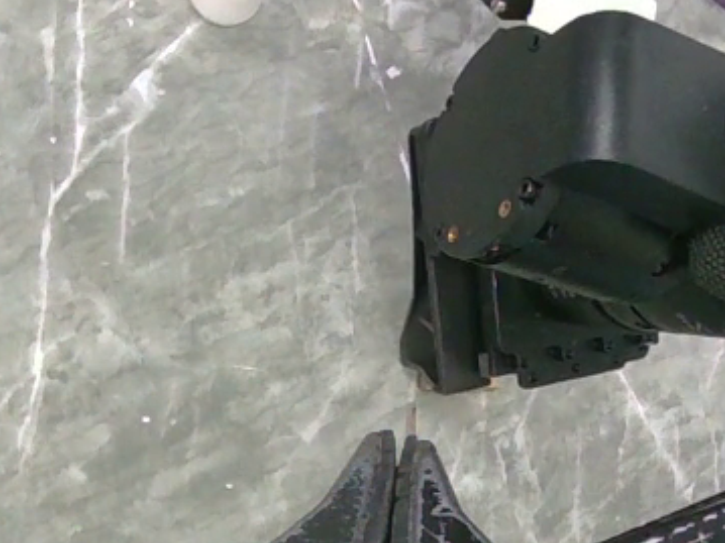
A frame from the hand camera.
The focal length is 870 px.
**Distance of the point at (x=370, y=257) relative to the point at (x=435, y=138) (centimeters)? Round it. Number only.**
19

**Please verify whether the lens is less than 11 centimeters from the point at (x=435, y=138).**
No.

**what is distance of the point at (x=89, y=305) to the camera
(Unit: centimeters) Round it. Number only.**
38

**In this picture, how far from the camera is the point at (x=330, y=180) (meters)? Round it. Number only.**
0.42

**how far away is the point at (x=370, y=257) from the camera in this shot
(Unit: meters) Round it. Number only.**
0.42

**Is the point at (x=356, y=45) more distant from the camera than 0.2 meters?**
Yes.

